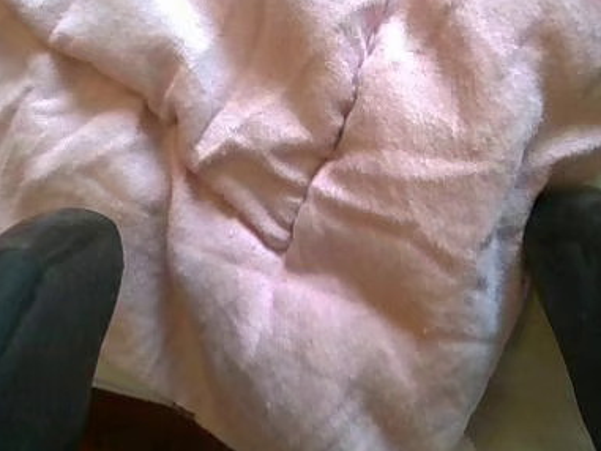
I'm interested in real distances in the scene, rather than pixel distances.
Now find how far point (338, 377) is from point (436, 412). Roughly is fine. 16 millimetres
Estimate the distance between the camera and point (390, 371). Roughly is fine. 92 millimetres
Find the depth of point (376, 316). Roughly is fine. 95 millimetres
What's the distance to point (436, 412) from the camera position? Roughly is fine. 92 millimetres
What's the distance from my viewpoint to point (338, 377)? Roughly is fine. 94 millimetres
What's the depth to point (87, 355)? Roughly is fine. 85 millimetres
Guess how far point (349, 76) is from the lens. Roughly is fine. 100 millimetres
